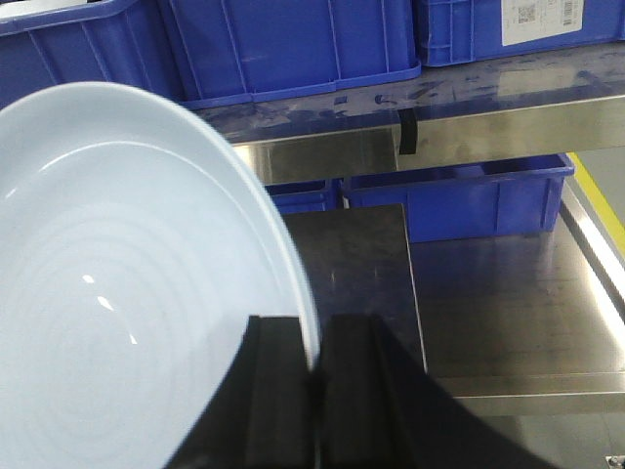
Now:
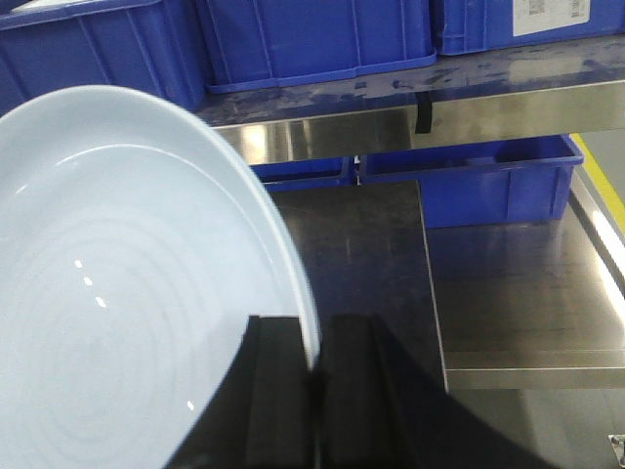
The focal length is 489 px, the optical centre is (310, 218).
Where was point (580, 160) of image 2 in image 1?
[571, 171]
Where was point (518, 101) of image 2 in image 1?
[509, 119]
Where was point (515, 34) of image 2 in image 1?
[504, 44]
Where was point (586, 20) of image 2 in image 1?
[579, 27]
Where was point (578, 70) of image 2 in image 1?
[572, 83]
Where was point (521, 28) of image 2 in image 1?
[511, 37]
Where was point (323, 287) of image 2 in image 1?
hidden
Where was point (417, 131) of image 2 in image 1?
[401, 152]
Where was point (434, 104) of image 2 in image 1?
[419, 122]
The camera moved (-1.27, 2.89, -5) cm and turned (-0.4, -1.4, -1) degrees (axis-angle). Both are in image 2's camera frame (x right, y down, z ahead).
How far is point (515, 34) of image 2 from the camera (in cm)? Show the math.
Match in image 1: (504, 44)
Lens distortion: small
With the camera's turn undone = (504, 44) rotated by (0.4, 1.4, 1) degrees = (522, 42)
Shift in y = 42 - 34 = 8 px, too small to triangulate
Estimated depth ≈ 70.8 cm
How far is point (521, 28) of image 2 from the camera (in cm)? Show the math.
Match in image 1: (511, 37)
Lens distortion: small
With the camera's turn undone = (511, 37) rotated by (0.4, 1.4, 1) degrees = (529, 35)
Shift in x = 529 - 521 = 8 px, too small to triangulate
Estimated depth ≈ 70.3 cm
